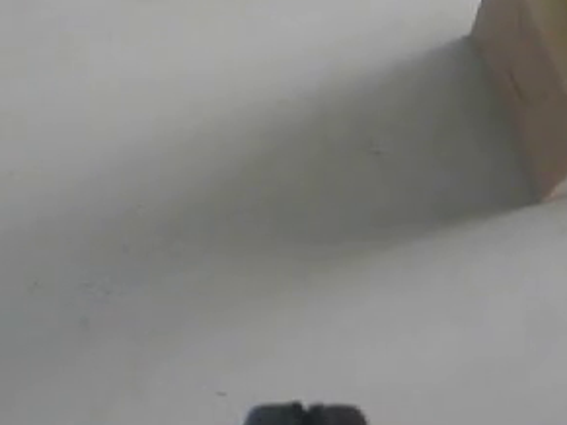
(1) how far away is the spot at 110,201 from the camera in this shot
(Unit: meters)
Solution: 0.400 meters
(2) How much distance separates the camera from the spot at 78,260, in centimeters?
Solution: 39.5 centimeters
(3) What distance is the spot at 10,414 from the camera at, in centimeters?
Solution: 38.2 centimeters
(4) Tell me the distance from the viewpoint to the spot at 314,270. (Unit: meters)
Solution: 0.388 meters
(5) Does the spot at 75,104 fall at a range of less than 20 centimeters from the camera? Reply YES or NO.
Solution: NO
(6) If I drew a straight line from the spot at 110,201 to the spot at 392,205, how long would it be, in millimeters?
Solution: 117 millimeters
